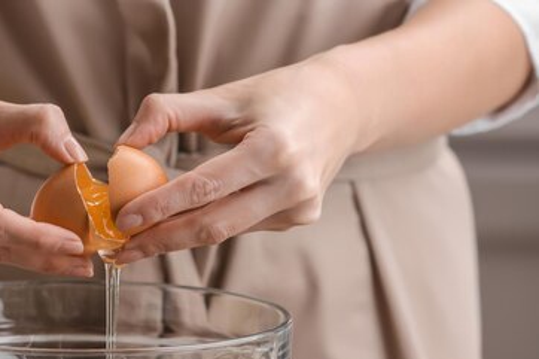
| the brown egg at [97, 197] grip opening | 4.6cm |
